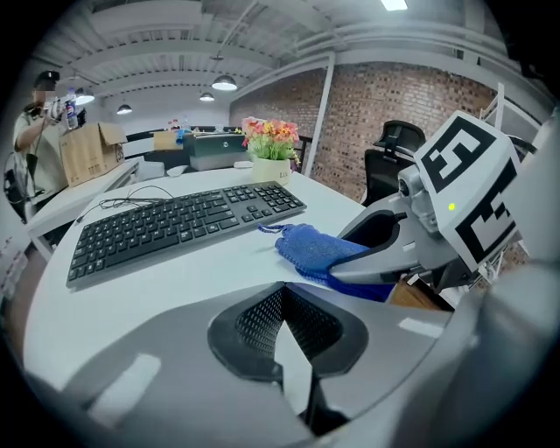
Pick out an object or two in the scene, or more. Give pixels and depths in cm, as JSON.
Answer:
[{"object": "cloth", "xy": [315, 248], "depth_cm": 14.8}, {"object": "keyboard", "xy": [175, 222], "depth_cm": 16.6}]

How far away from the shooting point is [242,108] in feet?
12.211

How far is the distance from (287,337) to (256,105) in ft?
15.363

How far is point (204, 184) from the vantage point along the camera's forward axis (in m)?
0.340

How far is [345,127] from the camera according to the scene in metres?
1.648

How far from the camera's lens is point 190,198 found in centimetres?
21.8

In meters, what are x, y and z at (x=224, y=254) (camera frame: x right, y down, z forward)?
(-0.076, 0.044, 0.165)

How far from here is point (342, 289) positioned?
134 millimetres

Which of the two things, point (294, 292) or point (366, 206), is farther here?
point (366, 206)

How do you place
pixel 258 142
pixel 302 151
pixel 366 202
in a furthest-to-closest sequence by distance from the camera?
1. pixel 302 151
2. pixel 366 202
3. pixel 258 142

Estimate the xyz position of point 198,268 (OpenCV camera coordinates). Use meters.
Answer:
(-0.102, 0.057, 0.140)

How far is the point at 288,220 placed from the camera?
0.250 meters

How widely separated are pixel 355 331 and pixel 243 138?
2.115ft

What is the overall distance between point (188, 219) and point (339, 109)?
2472 mm

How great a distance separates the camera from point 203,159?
42.4 centimetres

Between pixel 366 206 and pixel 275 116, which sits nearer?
pixel 366 206

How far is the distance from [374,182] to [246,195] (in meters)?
0.951

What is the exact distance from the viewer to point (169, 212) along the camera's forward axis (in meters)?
0.177
